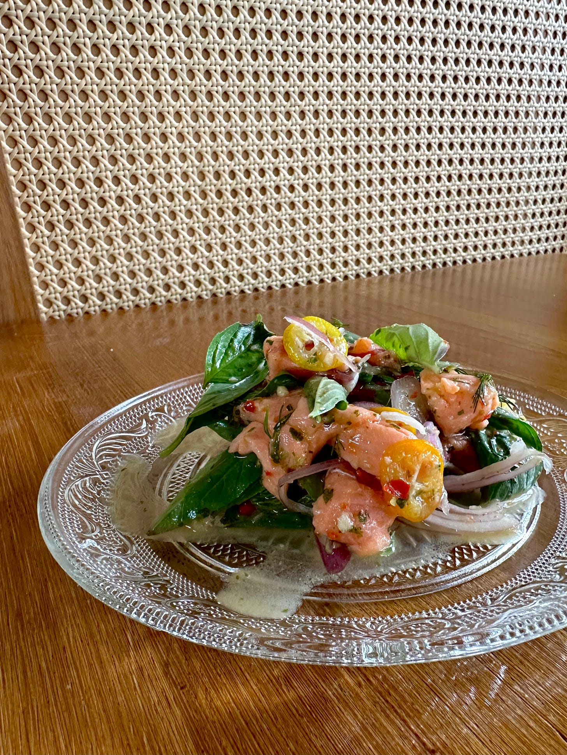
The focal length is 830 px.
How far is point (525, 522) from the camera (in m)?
0.311
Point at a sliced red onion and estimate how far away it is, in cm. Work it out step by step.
Location: (497, 471)
Endpoints: (445, 487), (547, 456)
Span in the image = sqrt((547 - 445)^2 + (487 - 456)^2) = 107 px
Actual span ≈ 4.1 cm
Depth = focal length * actual span / span in the image = 830 * 4.1 / 107 = 31.8 cm
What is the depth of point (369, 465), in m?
0.289
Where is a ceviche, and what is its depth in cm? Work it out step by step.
Location: (350, 442)
Endpoints: (162, 435), (546, 457)
Span in the image = sqrt((546 - 162)^2 + (457 - 435)^2) = 385 px
Actual span ≈ 14.7 cm
Depth = focal length * actual span / span in the image = 830 * 14.7 / 385 = 31.7 cm
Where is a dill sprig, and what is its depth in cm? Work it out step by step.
Location: (277, 432)
Endpoints: (271, 460), (282, 404)
Span in the image = sqrt((282 - 271)^2 + (460 - 404)^2) = 57 px
Actual span ≈ 2.1 cm
Depth = focal length * actual span / span in the image = 830 * 2.1 / 57 = 30.6 cm
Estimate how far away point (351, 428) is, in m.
0.298
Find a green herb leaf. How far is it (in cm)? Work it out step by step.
Location: (228, 372)
Endpoints: (167, 455), (261, 318)
Span in the image = sqrt((261 - 167)^2 + (455 - 318)^2) = 166 px
Actual span ≈ 7.1 cm
Depth = focal length * actual span / span in the image = 830 * 7.1 / 166 = 35.5 cm
